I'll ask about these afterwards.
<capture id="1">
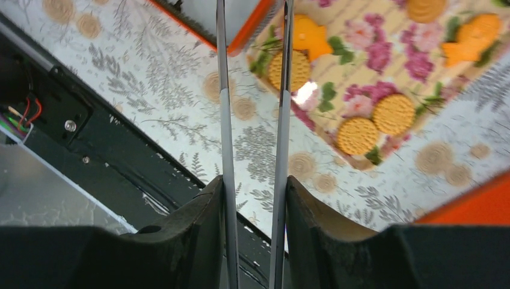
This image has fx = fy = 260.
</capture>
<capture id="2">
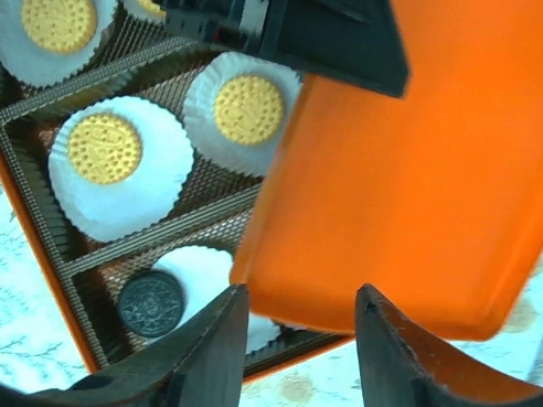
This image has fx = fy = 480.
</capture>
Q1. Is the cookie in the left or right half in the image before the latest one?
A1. Right.

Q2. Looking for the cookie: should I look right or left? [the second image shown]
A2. Left.

